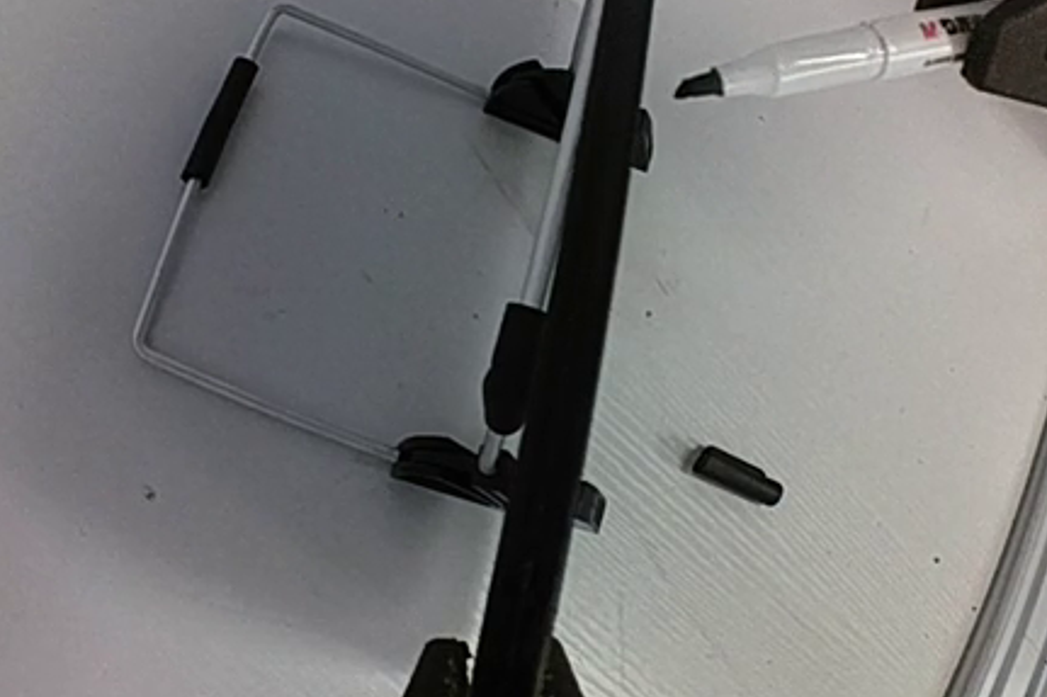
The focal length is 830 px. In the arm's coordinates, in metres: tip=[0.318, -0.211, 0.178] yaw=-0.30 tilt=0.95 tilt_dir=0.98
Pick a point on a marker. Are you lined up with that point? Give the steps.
Marker: at (917, 42)
Spot straight below the gripper: (299, 628)
Offset right in the image ≈ 0.059 m
Offset up in the image ≈ 0.089 m
Image right, in the arm's axes = (cos(yaw), sin(yaw)) = (cos(-0.30), sin(-0.30)) = (0.955, -0.296)
Image up, in the arm's axes = (-sin(yaw), cos(yaw)) = (0.296, 0.955)
Move = offset right * image right + offset up * image up = 0.059 * (0.955, -0.296) + 0.089 * (0.296, 0.955) = (0.083, 0.068) m
Target = tip + move = (0.318, -0.211) + (0.083, 0.068) = (0.401, -0.143) m
Length of the move = sqrt(0.083^2 + 0.068^2) = 0.107 m
Lined up (within 0.02 m)? 0.107 >= 0.02, so no
